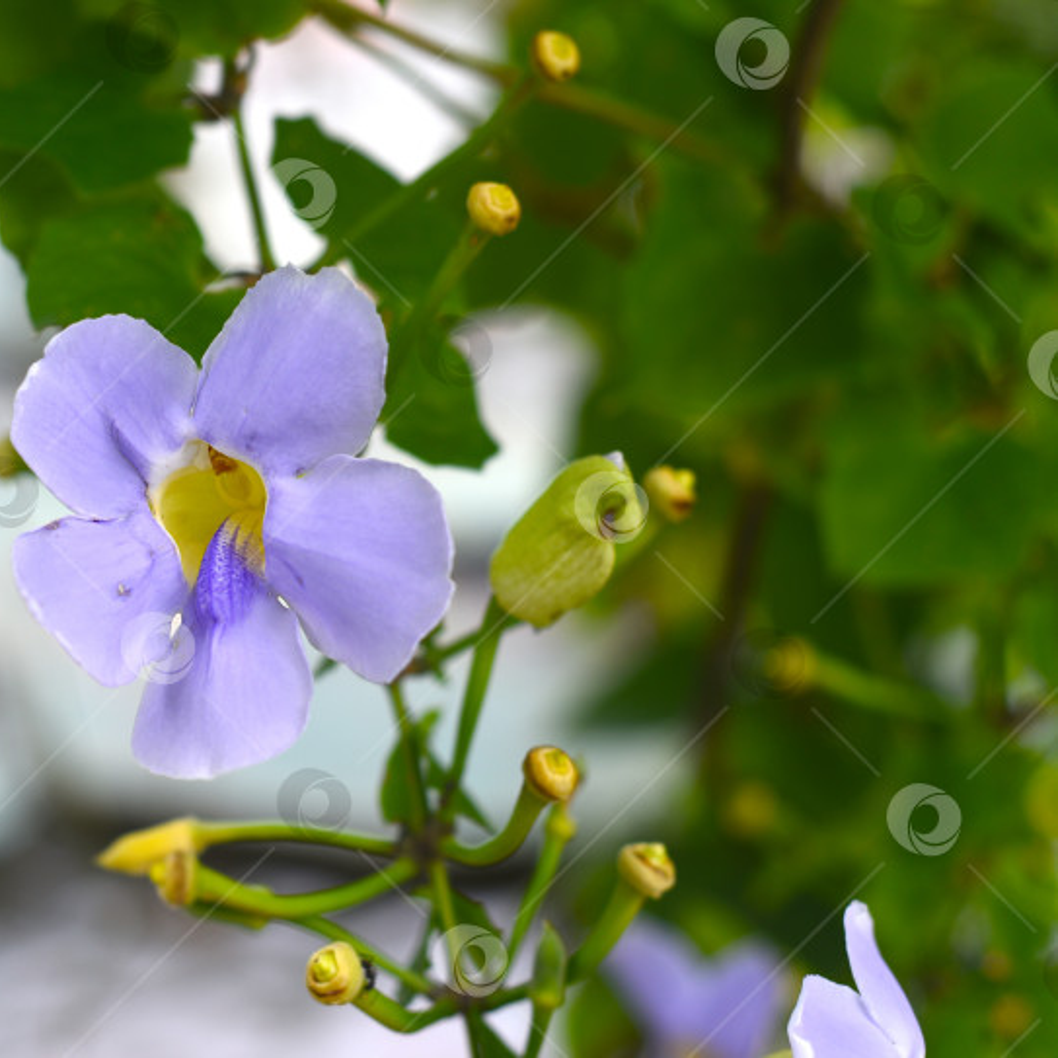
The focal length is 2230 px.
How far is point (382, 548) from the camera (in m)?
0.305
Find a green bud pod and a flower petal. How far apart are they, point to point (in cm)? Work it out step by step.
Green bud pod: at (567, 540), depth ~ 33.8 cm
Flower petal: at (226, 677), depth ~ 31.1 cm
Gap across the image ~ 5.5 cm
Depth gap = 33.8 - 31.1 = 2.7 cm
Total distance = sqrt(gap across the image**2 + depth gap**2) = sqrt(5.5**2 + 2.7**2) = 6.1 cm
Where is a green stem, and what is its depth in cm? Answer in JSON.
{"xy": [299, 901], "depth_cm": 35.1}
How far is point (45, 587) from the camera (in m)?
0.305
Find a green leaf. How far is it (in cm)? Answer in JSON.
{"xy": [396, 281], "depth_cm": 37.4}
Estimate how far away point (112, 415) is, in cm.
31.6
